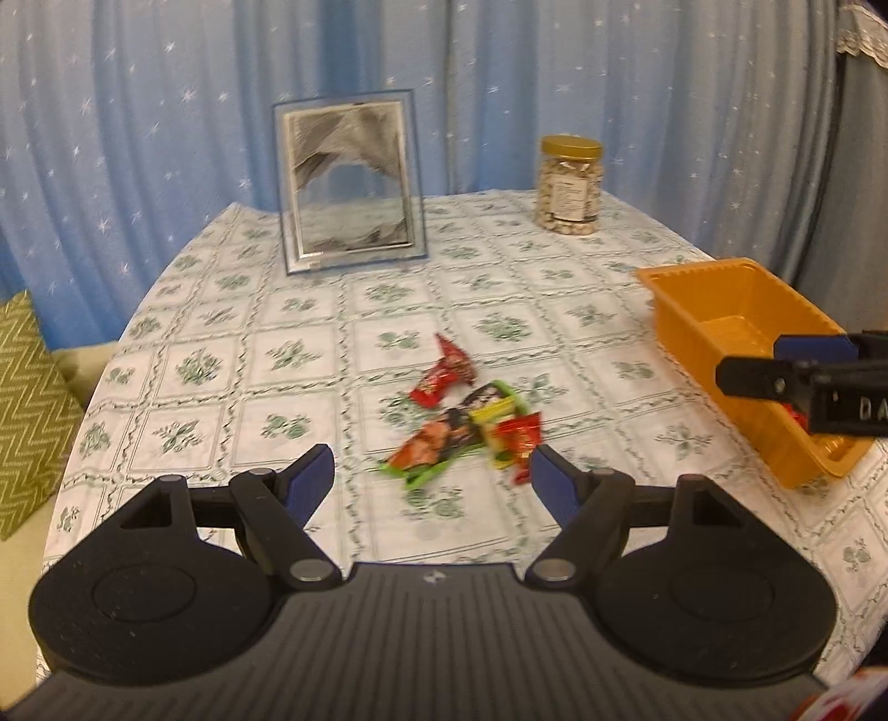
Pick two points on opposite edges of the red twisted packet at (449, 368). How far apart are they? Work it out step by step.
Real size: about 5.1 cm
Endpoints: (432, 408), (459, 347)
Size in the image = sqrt((459 - 432)^2 + (408 - 347)^2) = 67 px
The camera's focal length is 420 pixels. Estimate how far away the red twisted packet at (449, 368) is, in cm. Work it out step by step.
Distance = focal length * real size / size in the image = 420 * 5.1 / 67 = 32.0 cm
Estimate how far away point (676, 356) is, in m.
0.35
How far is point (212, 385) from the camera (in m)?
0.34
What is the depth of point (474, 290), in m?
0.45
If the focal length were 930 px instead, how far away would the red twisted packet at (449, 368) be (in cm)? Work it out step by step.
Distance = focal length * real size / size in the image = 930 * 5.1 / 67 = 70.8 cm
